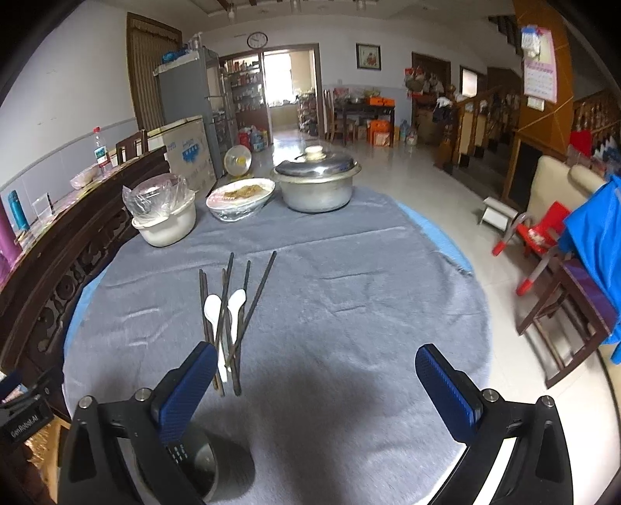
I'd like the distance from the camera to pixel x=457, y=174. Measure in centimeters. 238.0 cm
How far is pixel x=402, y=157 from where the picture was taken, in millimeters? 3022 mm
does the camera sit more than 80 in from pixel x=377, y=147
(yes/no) yes
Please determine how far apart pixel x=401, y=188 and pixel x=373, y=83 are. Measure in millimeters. 3067 mm
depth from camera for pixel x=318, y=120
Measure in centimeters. 398.7 cm
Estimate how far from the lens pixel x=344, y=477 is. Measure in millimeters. 174 mm
